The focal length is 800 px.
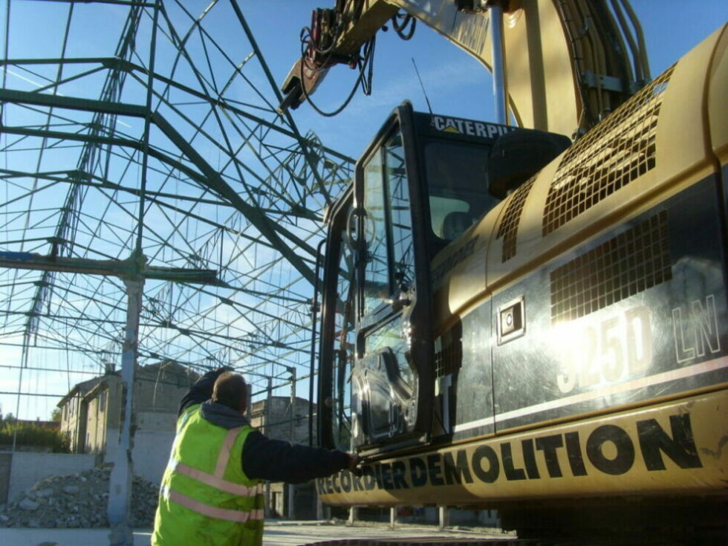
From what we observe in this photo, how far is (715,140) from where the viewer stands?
2.07 m

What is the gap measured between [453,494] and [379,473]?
723 mm

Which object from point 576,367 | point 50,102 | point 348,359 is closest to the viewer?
point 576,367

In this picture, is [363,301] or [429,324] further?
[363,301]

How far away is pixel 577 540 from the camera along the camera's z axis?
12.0ft

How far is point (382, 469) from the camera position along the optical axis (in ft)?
12.5

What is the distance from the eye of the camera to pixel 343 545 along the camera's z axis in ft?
14.2

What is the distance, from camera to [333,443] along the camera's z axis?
16.6ft

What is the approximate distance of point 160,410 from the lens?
43.3 m

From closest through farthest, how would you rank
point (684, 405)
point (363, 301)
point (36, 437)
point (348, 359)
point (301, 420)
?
point (684, 405) → point (363, 301) → point (348, 359) → point (301, 420) → point (36, 437)

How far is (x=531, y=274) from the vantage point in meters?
2.85

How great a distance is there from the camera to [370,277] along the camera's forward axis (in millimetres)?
4168

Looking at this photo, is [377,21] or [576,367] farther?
[377,21]

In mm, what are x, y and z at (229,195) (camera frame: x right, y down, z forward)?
(-2640, -1536, 15805)

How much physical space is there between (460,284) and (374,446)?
929 mm

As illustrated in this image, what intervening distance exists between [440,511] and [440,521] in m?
0.27

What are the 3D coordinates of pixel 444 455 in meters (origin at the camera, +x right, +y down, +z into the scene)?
(0.32, 0.73, 3.23)

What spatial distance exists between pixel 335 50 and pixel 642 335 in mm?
6883

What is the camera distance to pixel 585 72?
4.66m

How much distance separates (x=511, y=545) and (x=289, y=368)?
80.4ft

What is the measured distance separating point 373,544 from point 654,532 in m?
1.49

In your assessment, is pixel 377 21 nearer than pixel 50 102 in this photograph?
Yes

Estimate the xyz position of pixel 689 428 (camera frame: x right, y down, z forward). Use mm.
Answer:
(798, 380, 1966)
